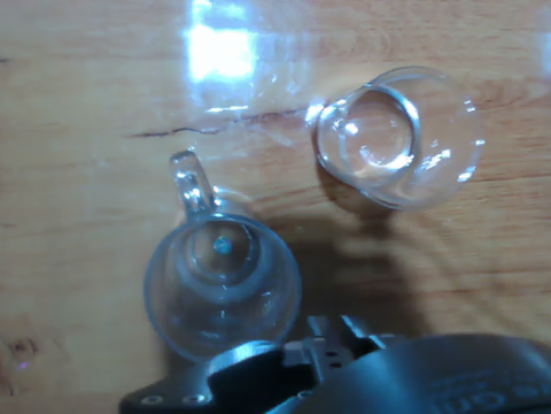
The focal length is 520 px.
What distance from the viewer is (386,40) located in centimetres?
41.7

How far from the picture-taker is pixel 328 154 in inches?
16.71

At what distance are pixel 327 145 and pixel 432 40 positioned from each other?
11.5 centimetres

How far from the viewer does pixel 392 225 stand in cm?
43.9

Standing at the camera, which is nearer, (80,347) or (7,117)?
(7,117)

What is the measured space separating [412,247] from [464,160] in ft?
0.27

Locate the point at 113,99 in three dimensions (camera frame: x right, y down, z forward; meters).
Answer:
(-0.128, -0.084, 0.403)

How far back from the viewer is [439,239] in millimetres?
444

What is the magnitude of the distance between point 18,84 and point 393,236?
0.32 m

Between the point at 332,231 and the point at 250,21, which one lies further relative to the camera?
the point at 332,231

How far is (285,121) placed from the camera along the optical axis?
418 mm

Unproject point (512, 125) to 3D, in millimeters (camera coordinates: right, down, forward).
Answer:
(193, -66, 436)

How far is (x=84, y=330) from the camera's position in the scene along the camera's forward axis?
42.7 cm

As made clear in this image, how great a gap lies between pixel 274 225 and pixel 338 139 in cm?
8.7

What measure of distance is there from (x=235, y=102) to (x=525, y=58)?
9.22 inches

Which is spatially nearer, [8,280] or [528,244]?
[8,280]

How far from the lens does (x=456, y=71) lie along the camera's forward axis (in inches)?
16.75

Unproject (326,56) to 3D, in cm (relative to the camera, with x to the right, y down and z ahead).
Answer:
(4.0, -11.8, 41.4)

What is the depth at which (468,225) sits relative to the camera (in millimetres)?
445

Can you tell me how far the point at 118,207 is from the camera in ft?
1.36

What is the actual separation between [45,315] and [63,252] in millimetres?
56
